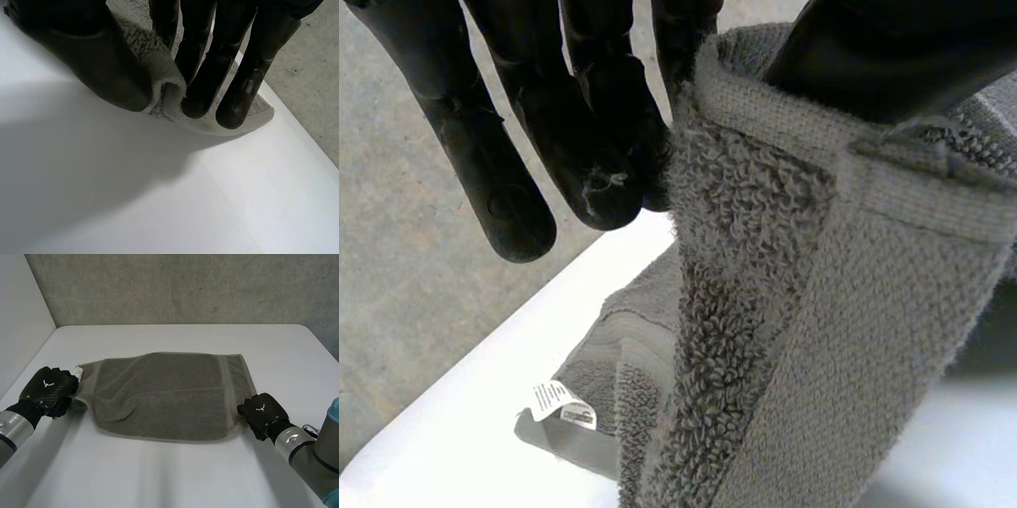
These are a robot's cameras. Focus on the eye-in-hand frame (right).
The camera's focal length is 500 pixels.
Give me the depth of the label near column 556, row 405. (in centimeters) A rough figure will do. 27 centimeters
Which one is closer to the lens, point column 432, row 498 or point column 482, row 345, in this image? point column 432, row 498
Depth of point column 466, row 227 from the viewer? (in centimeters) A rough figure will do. 63 centimeters
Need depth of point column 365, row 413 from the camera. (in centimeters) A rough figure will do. 59 centimeters
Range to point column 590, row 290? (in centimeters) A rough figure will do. 58 centimeters
